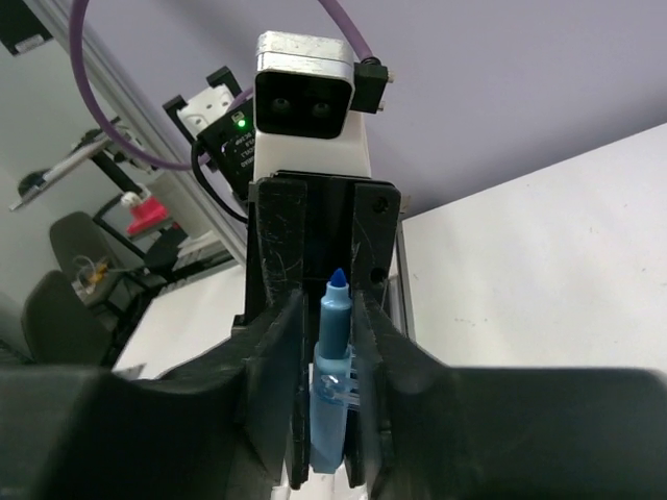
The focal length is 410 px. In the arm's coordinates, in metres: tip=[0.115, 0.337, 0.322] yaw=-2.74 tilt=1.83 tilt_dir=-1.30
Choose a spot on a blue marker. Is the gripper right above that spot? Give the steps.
Blue marker: pixel (331, 359)
Going straight down, the gripper lands: below the image
Offset right in the image ≈ -0.002 m
Offset up in the image ≈ -0.019 m, ignoring height (the point only appears above the landing spot because of the viewpoint)
Image right, in the arm's axes = (cos(yaw), sin(yaw)) = (cos(-2.74), sin(-2.74)) = (-0.920, -0.391)
Image up, in the arm's axes = (-sin(yaw), cos(yaw)) = (0.391, -0.920)
Move = offset right × image right + offset up × image up = -0.002 × (-0.920, -0.391) + (-0.019) × (0.391, -0.920) = (-0.006, 0.018) m
Goal = tip + move = (0.115, 0.337) + (-0.006, 0.018) = (0.109, 0.355) m
Length of the move = √((-0.006)² + 0.018²) = 0.019 m
Lined up (within 0.02 m)? 0.019 < 0.02, so yes
